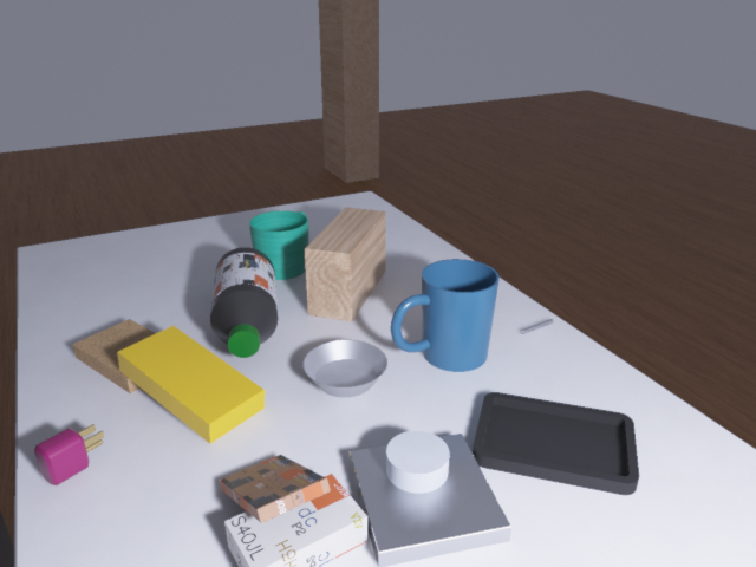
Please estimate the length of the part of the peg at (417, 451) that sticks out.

1.8cm.

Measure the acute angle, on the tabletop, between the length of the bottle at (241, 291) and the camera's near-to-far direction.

10°.

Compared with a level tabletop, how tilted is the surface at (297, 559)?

89°.

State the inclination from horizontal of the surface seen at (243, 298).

34°.

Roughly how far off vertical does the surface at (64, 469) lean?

0°.

